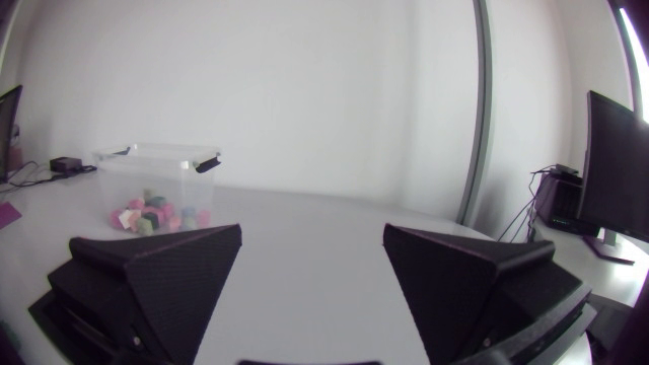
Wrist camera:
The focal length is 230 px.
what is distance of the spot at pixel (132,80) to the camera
Around 68.7 cm.
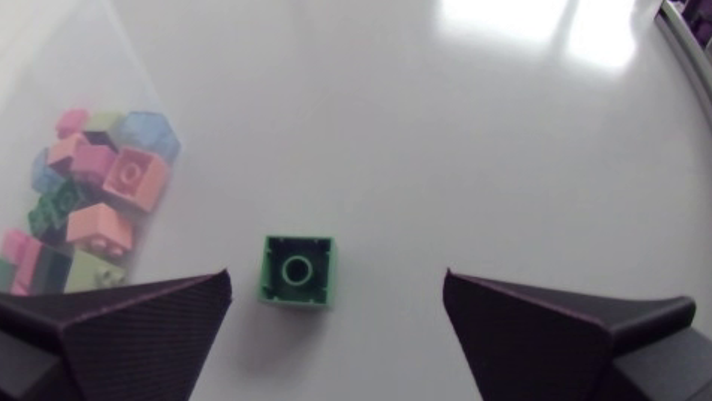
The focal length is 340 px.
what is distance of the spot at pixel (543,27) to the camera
Around 23.5 cm.
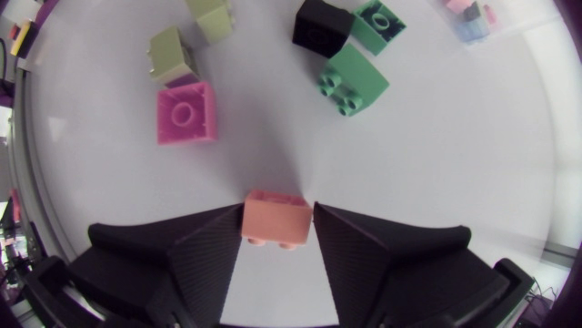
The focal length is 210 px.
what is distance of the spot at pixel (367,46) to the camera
Around 12.2 cm.
